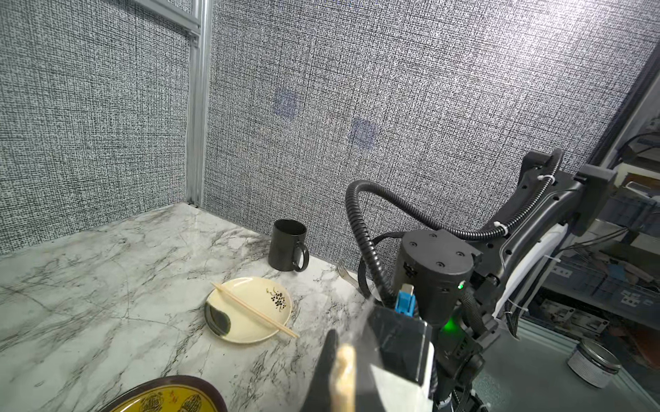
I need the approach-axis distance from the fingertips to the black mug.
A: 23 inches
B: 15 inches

B

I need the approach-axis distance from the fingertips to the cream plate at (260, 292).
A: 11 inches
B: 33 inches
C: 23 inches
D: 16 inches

A

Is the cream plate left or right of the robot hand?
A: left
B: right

A

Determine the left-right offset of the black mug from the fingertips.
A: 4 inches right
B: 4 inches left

B

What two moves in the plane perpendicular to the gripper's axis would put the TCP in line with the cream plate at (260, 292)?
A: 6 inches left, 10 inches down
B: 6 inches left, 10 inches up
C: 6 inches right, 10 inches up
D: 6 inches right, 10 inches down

A

